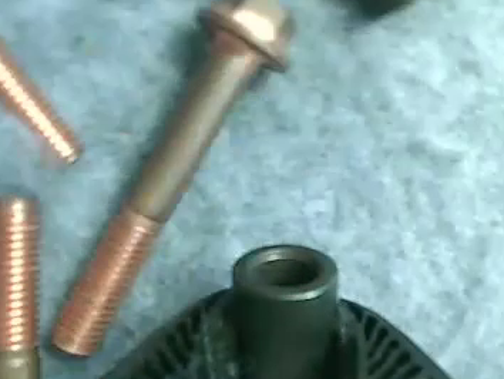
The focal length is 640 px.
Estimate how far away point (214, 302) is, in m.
0.12
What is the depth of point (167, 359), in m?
0.10
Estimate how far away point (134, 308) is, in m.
0.13
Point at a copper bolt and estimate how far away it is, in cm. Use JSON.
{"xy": [181, 156], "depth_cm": 12.0}
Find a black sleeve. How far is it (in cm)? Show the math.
Pixel: (285, 371)
Endpoints: (237, 351), (338, 351)
Apparent size = 338 - 237 = 101 px
True size ≈ 1.8 cm
Distance from the camera = focal length × true size / apparent size = 640 × 1.8 / 101 = 11.4 cm
